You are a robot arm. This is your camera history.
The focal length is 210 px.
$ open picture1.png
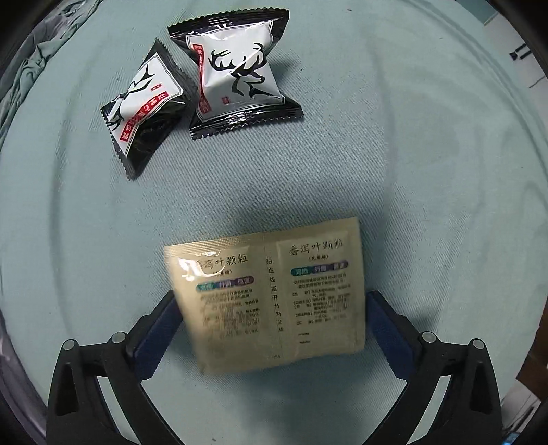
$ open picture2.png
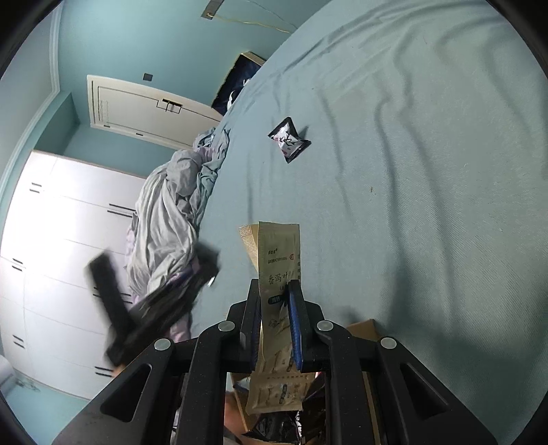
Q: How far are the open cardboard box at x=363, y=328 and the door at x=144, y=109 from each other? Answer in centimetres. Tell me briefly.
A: 265.0 centimeters
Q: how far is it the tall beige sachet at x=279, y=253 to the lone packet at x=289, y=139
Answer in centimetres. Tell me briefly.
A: Approximately 27.4 centimeters.
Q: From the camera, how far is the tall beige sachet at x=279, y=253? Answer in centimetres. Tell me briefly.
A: Close to 11.0 centimeters.
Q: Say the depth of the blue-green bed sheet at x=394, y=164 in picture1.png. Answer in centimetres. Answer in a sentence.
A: The camera is 8.7 centimeters from the blue-green bed sheet at x=394, y=164 in picture1.png.
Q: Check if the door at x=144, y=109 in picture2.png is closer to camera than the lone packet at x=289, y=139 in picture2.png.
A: nope
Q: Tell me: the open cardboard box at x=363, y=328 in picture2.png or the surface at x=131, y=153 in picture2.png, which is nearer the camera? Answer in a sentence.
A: The open cardboard box at x=363, y=328 in picture2.png is nearer the lens.
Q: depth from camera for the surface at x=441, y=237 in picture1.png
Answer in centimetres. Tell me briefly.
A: Maybe 8.9 centimeters.
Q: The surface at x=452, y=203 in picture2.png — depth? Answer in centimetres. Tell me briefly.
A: 13.1 centimeters, roughly.
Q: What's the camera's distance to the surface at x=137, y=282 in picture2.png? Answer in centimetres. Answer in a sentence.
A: It's about 72.6 centimeters away.
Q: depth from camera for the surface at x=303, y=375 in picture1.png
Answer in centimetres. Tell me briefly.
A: About 9.3 centimeters.
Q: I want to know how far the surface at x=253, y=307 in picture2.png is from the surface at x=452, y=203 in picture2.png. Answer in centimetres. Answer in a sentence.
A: They're about 17.6 centimeters apart.
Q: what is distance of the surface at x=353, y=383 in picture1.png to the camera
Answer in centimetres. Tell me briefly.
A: Around 9.4 centimeters.
